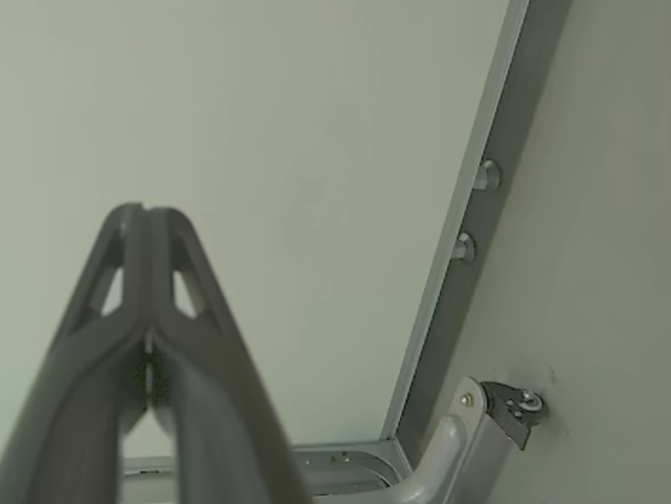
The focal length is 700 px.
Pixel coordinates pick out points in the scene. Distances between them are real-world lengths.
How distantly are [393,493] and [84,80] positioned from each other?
1.947ft

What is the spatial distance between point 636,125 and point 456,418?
352 mm

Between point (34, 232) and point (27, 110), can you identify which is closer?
point (27, 110)

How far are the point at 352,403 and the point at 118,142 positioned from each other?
0.49 m

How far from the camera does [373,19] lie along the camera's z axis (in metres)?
0.66

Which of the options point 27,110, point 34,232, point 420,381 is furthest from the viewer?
point 420,381

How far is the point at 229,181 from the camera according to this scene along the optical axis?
0.71 metres

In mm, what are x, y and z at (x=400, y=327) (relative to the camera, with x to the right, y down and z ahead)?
(71, 88, 911)

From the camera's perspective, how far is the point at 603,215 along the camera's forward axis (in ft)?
2.42

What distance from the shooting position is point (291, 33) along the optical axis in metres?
0.64

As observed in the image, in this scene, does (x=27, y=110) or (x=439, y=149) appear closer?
(x=27, y=110)

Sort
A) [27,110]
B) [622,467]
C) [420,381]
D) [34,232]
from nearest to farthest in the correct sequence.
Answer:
[27,110], [34,232], [622,467], [420,381]

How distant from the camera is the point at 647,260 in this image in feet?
2.29

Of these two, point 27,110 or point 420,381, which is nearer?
point 27,110

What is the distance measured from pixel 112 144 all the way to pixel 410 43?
0.30 metres

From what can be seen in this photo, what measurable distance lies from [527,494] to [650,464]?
194 millimetres

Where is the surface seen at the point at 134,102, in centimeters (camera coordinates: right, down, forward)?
(-18.4, -13.8, 62.9)

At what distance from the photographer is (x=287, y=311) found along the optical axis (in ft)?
2.77

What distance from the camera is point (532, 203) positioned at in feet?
2.72

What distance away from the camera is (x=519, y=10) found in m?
0.71

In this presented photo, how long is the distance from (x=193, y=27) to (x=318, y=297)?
36.1cm

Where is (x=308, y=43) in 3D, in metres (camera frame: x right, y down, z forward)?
(-0.022, -0.193, 0.653)

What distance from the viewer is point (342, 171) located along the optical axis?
75.0 cm
